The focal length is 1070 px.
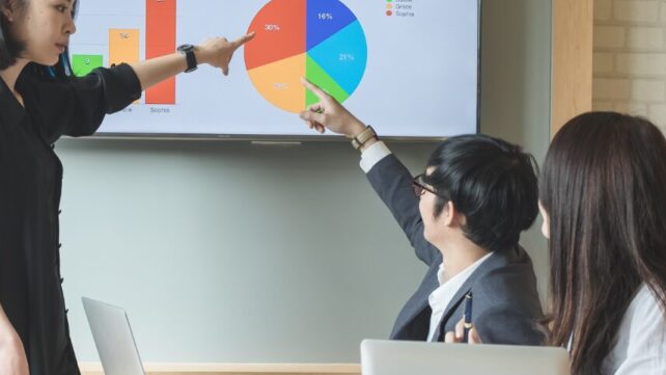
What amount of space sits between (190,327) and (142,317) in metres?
0.14

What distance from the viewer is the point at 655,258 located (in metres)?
1.67

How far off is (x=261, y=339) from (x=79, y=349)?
0.51 meters

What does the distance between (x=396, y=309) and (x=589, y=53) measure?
3.04 ft

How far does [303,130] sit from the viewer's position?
9.88ft

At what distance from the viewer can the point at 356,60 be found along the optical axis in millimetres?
3019

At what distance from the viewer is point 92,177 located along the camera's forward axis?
9.97 ft

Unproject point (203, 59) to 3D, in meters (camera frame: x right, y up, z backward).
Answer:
(-0.35, 0.35, -2.92)

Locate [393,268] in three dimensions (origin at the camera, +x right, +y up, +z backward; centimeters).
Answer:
(17, -23, -310)

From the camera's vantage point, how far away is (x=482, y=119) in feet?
10.3

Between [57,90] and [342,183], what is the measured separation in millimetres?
912

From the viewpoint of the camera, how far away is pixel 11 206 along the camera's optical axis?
2.17m

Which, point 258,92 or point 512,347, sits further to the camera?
point 258,92

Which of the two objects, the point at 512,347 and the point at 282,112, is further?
the point at 282,112

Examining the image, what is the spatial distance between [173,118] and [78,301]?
0.58 meters

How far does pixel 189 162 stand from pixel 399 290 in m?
0.70

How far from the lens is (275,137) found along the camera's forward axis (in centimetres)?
300

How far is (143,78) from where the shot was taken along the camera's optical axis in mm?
2754

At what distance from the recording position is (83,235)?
9.97 ft

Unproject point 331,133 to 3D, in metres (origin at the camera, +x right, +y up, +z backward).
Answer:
(0.00, 0.15, -3.02)
